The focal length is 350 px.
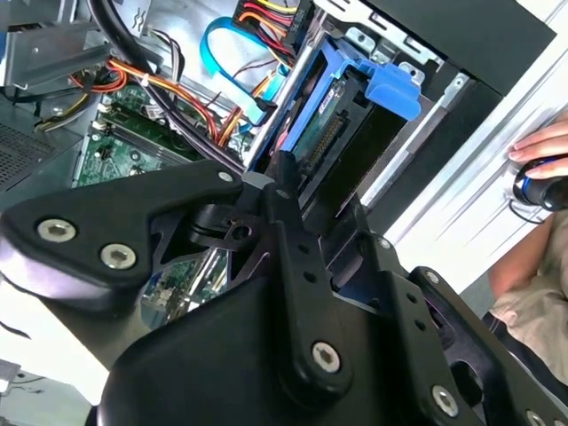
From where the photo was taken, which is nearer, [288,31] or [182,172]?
[182,172]

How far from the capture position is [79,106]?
34.7cm

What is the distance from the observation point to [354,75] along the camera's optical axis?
127 millimetres

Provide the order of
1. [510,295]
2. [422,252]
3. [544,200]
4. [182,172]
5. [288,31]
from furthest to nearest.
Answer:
[510,295] → [422,252] → [544,200] → [288,31] → [182,172]

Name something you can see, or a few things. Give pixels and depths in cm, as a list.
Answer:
- disk (342,124): 12.7 cm

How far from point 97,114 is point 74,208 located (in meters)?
0.333

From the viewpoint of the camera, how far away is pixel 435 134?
7.94 inches

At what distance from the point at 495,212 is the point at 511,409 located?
0.412m

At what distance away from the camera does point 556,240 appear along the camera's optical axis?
0.601 meters

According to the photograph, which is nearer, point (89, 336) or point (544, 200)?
point (89, 336)

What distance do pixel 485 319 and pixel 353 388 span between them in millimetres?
649

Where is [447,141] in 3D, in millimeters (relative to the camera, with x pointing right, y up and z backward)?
(95, 40, -202)

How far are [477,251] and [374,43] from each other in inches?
14.43

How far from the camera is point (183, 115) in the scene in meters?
0.326

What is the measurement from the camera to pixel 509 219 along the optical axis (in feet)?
1.414

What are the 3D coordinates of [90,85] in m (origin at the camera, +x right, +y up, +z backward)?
(-0.171, 0.112, -0.310)

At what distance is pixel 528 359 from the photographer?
1.783ft

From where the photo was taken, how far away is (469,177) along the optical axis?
0.405 m
